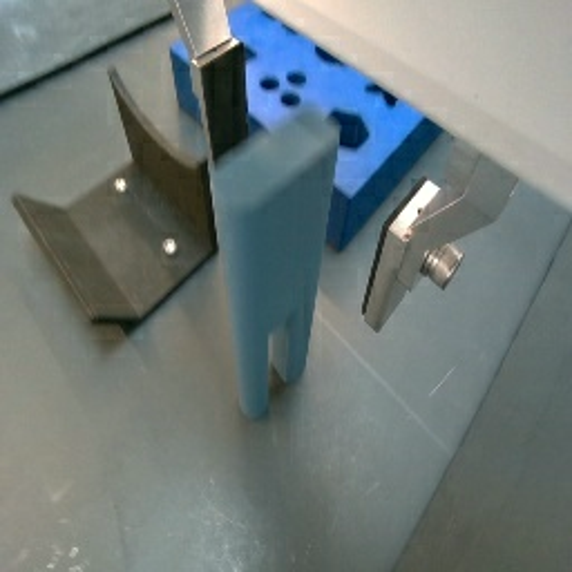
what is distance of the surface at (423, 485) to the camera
0.219 m
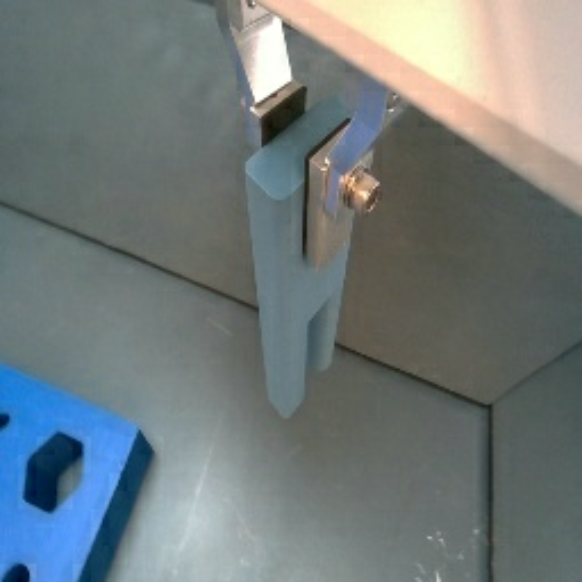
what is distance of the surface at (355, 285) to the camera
0.353 m
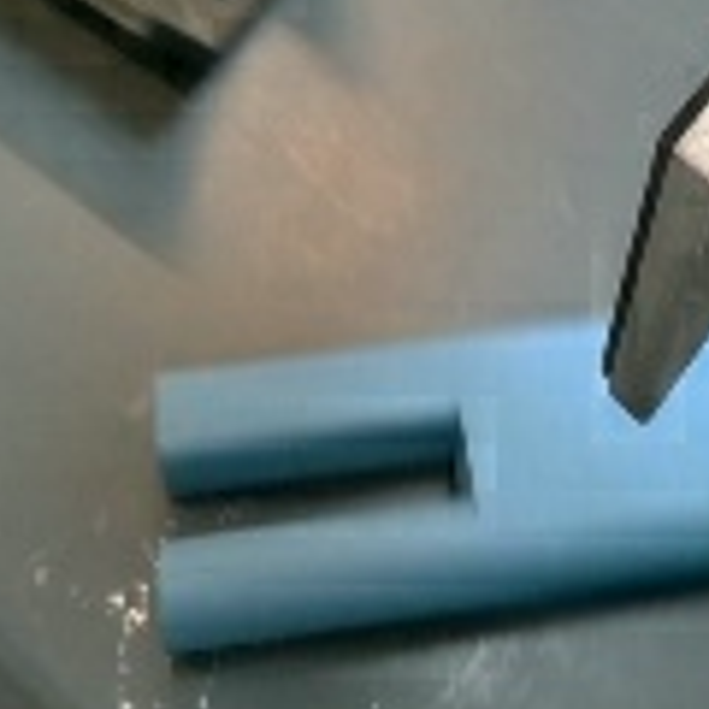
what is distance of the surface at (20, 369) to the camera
0.255 m
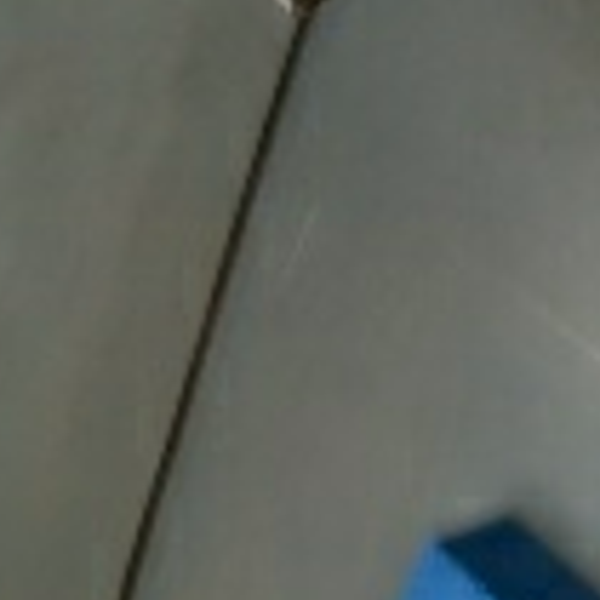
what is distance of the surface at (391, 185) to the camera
0.316 m
